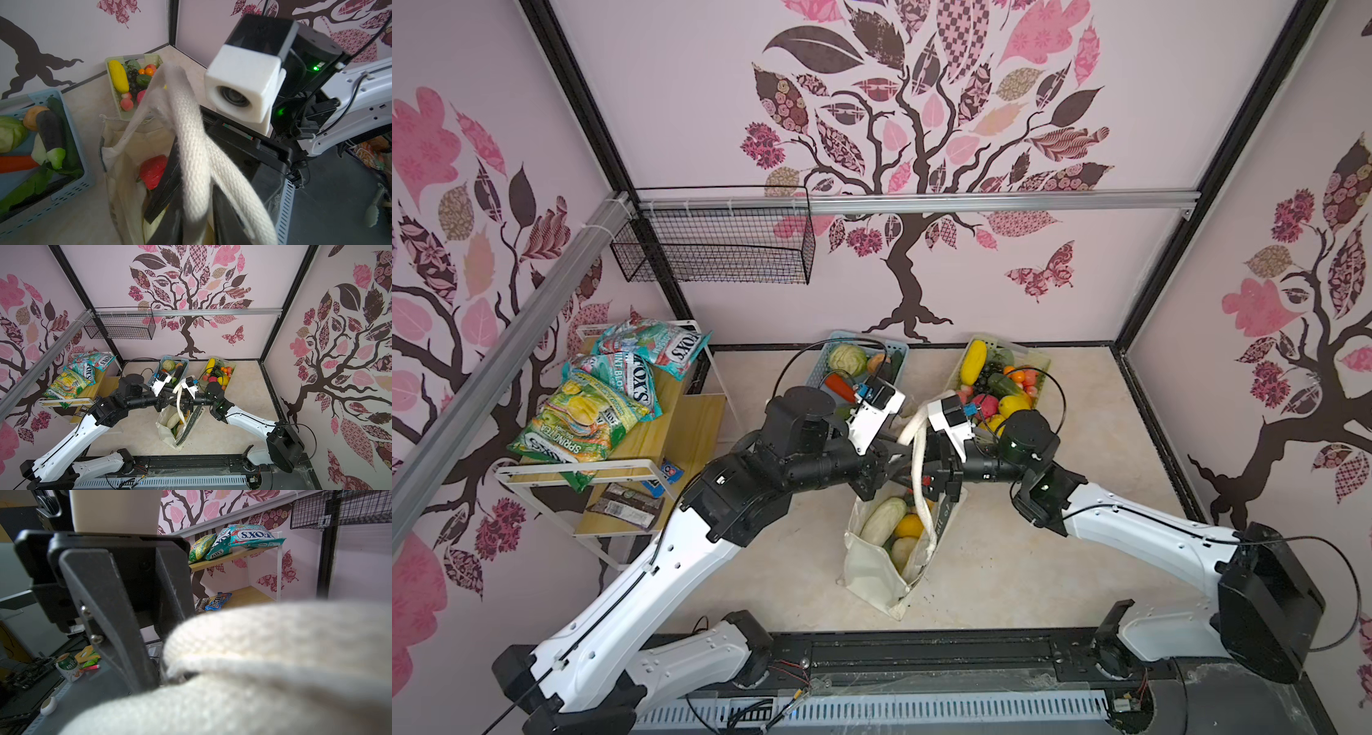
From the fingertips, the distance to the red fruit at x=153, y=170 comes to 275 millimeters.
